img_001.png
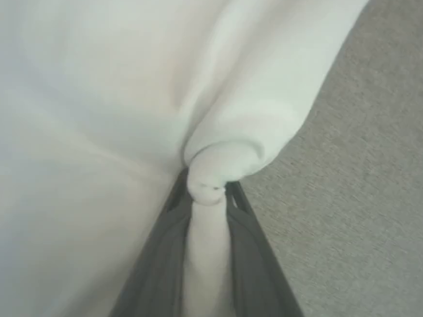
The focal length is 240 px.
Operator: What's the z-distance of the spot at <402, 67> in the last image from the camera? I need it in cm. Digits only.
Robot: 14.7
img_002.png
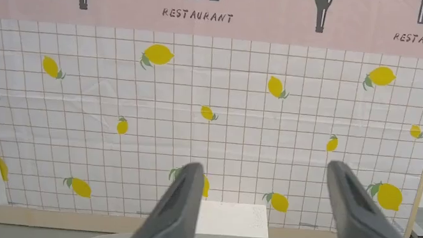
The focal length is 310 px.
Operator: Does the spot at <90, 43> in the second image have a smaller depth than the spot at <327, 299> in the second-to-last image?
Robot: No.
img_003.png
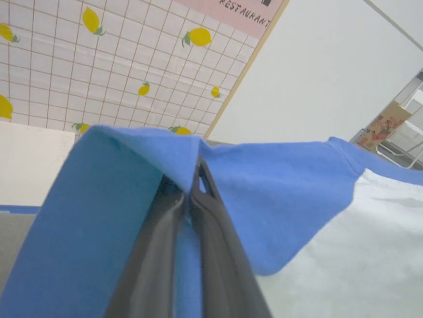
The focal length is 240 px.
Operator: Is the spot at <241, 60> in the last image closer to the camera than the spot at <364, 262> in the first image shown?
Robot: No.
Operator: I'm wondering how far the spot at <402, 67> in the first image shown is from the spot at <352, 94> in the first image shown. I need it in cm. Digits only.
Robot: 4.1
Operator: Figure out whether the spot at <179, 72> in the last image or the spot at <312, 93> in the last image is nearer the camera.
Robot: spot at <179, 72> in the last image
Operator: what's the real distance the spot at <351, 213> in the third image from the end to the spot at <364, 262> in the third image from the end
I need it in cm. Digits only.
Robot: 3.7
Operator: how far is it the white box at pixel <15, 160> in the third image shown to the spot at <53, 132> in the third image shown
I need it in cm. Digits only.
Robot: 15.6
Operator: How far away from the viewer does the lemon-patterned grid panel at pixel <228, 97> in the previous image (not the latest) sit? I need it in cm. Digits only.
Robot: 87.3
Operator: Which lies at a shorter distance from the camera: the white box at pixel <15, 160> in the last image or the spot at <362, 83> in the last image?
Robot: white box at pixel <15, 160> in the last image
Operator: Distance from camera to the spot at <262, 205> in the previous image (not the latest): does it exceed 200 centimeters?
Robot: No.
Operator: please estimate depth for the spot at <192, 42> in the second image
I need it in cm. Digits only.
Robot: 84.9
